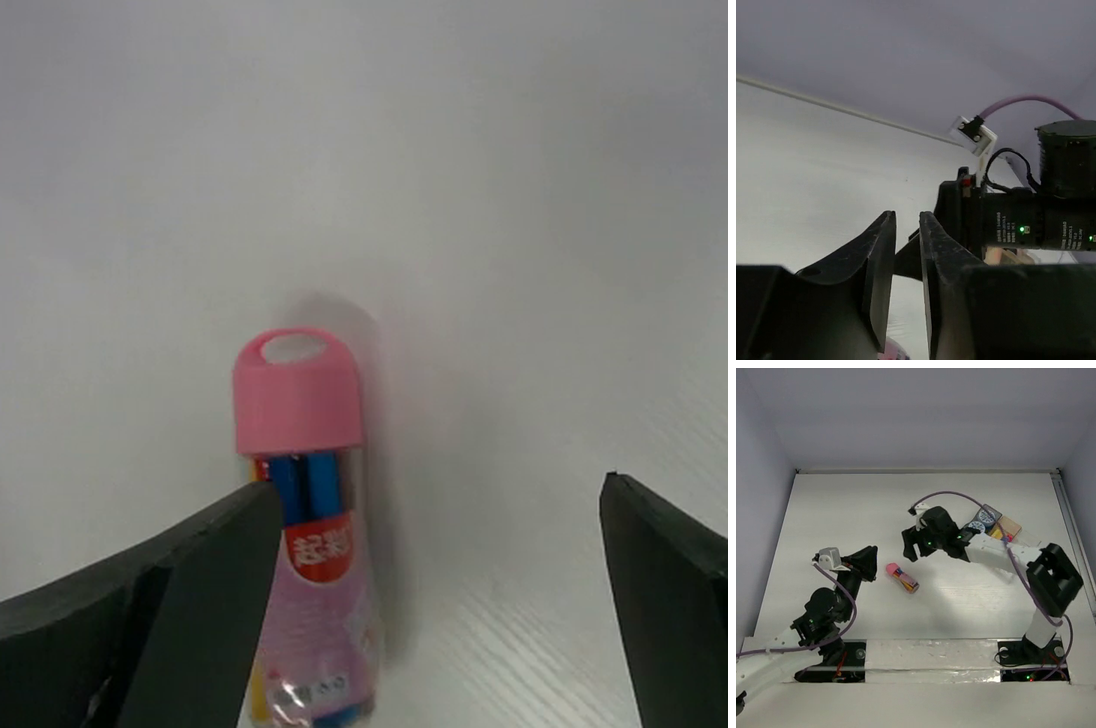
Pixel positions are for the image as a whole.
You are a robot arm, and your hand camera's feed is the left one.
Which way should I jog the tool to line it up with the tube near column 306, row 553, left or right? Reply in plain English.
I'd say left.
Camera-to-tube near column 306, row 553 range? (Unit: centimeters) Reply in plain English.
Close to 21.2 cm.
